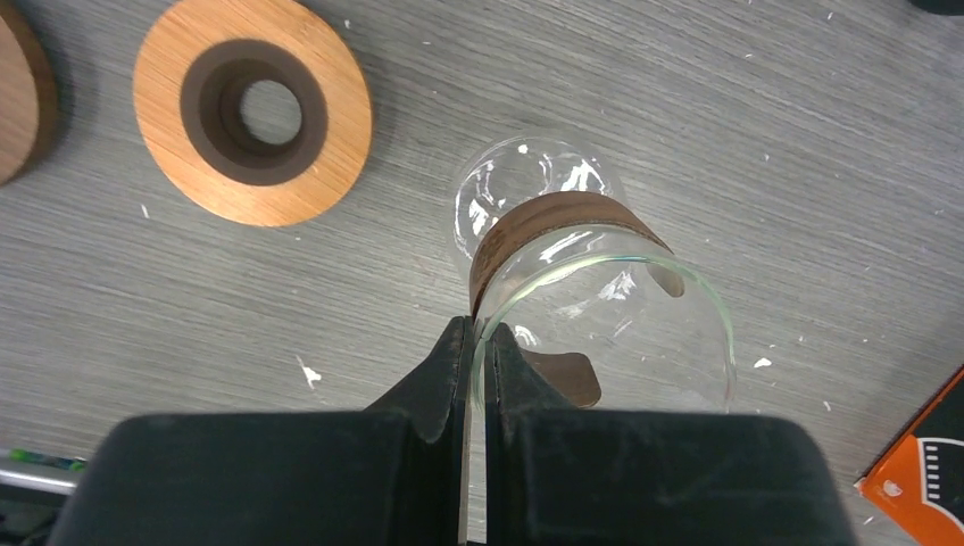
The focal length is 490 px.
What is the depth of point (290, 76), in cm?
20.8
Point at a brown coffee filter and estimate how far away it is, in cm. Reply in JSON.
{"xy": [222, 44], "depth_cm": 20.2}
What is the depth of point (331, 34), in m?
0.204
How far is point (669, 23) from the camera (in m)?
0.235
